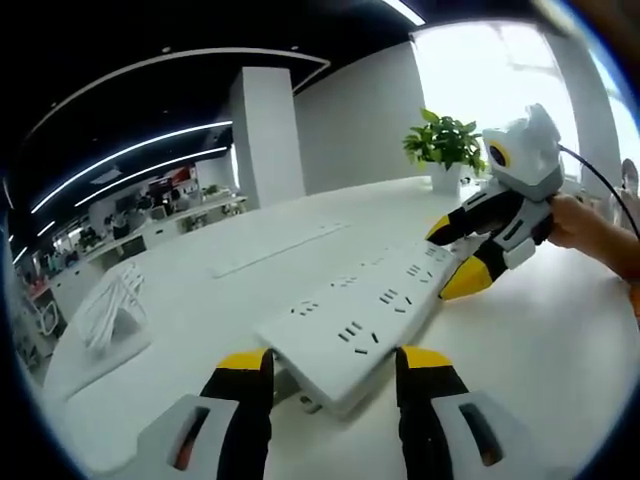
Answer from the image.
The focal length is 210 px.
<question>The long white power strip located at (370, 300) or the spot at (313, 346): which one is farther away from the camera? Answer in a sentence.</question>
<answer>The long white power strip located at (370, 300) is more distant.</answer>
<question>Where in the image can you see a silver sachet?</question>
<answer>I'd need a view that shows the silver sachet, and this one doesn't.</answer>
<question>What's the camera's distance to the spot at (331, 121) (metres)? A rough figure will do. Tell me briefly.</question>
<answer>Roughly 2.9 metres.</answer>
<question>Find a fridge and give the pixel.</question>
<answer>I'd need a view that shows the fridge, and this one doesn't.</answer>
